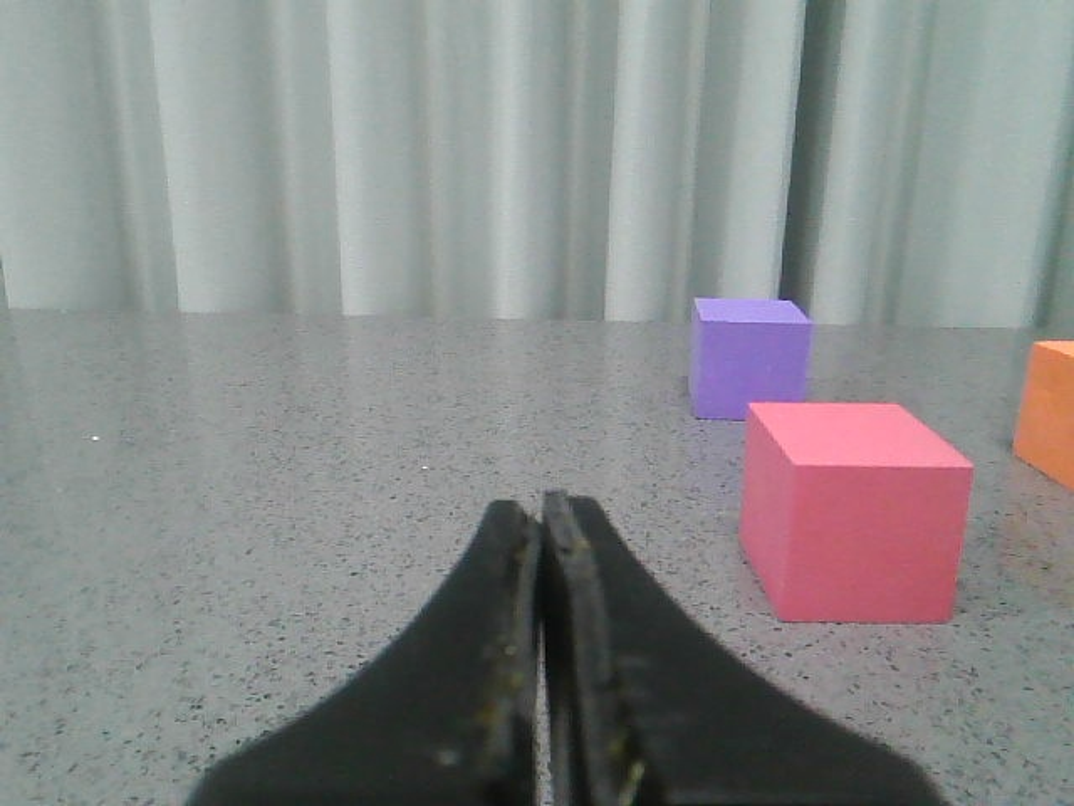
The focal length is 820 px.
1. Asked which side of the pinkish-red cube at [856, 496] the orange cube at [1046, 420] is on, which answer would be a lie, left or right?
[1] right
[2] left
[2] left
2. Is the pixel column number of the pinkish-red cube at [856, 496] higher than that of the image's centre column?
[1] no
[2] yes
[2] yes
